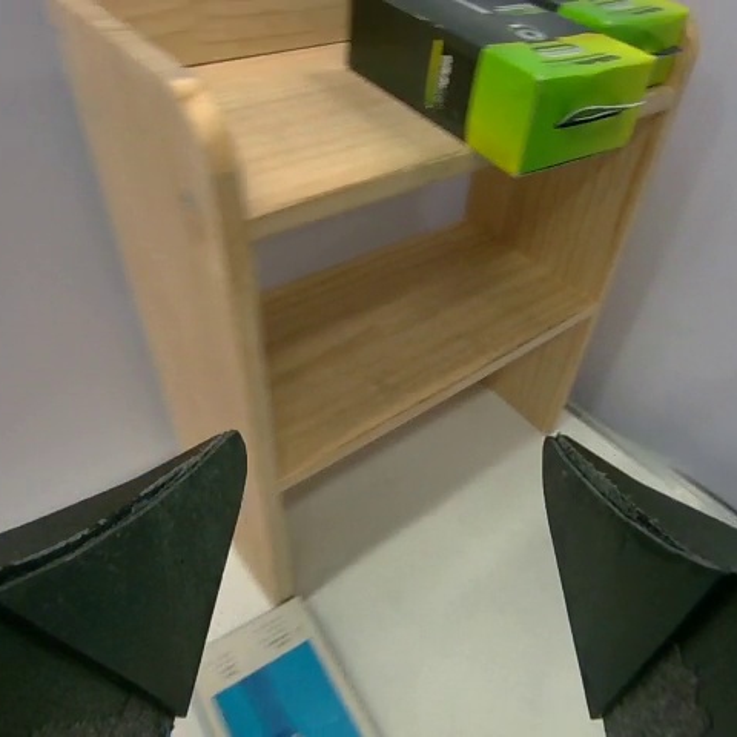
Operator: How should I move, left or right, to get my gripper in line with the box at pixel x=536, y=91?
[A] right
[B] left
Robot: A
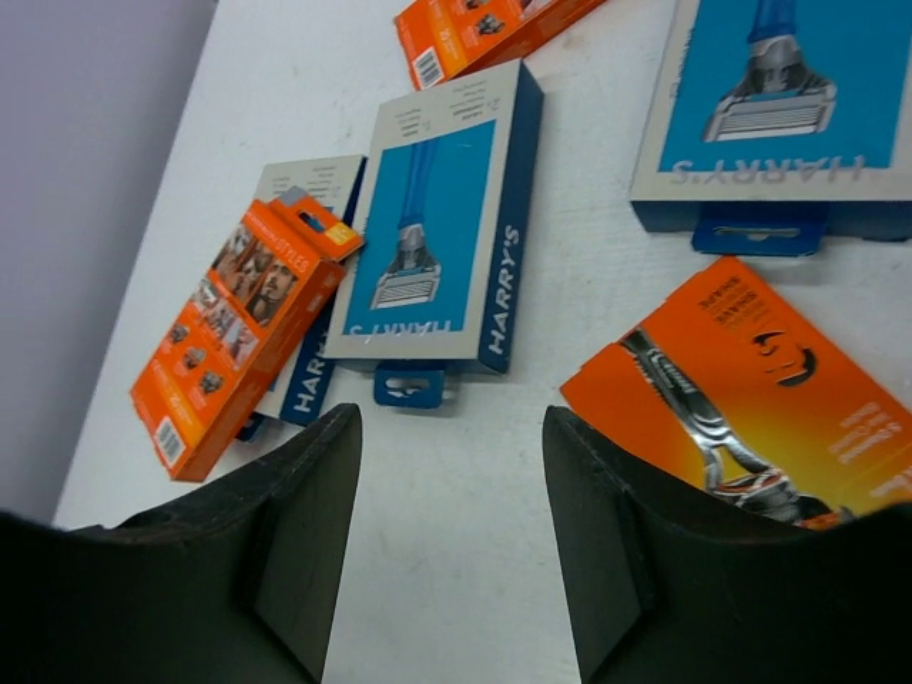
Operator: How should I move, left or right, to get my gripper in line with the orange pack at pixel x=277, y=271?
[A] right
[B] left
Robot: B
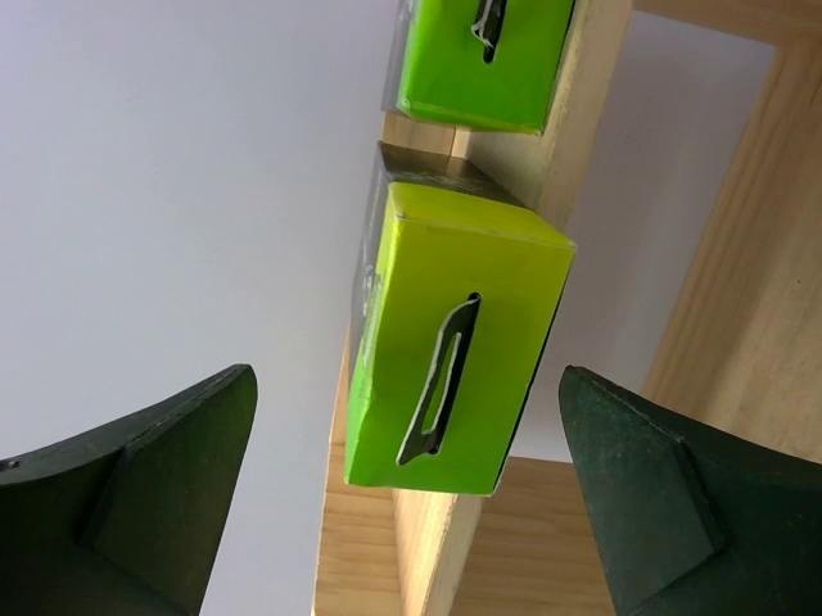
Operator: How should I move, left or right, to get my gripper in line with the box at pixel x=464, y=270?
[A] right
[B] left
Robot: A
